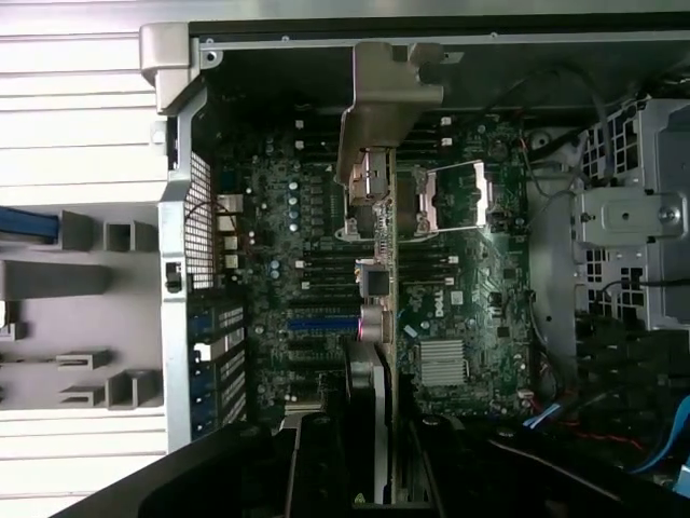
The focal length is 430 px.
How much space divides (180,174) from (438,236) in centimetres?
24.9

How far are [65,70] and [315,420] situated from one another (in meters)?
0.504

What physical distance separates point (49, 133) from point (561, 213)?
0.547 meters

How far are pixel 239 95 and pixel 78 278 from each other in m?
0.227

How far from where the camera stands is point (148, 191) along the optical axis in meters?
0.447

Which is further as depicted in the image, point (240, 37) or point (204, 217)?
point (204, 217)

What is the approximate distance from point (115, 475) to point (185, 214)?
1.031ft

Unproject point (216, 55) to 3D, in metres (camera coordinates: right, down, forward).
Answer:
(-0.085, -0.139, 0.280)

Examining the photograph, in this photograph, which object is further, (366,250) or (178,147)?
(366,250)

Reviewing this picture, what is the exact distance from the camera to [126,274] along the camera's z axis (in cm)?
43.8

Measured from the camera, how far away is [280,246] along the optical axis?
1.392 feet

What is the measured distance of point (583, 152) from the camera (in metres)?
0.433

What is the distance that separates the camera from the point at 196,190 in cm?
33.7

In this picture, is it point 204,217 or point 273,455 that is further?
point 204,217

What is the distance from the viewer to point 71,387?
42.4 cm

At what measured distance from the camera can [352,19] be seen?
27.8cm

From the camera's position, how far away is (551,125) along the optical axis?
448mm

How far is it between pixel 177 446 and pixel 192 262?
13.4cm

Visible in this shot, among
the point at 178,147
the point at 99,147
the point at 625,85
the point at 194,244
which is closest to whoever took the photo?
the point at 178,147

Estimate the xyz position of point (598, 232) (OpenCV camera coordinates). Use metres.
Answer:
(0.207, -0.026, 0.342)

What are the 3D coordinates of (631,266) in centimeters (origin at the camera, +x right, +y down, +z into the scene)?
(24.8, 0.2, 36.3)

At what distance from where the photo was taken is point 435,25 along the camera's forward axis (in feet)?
0.915

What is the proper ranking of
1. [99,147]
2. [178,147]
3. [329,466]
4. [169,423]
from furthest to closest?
[99,147] → [178,147] → [169,423] → [329,466]
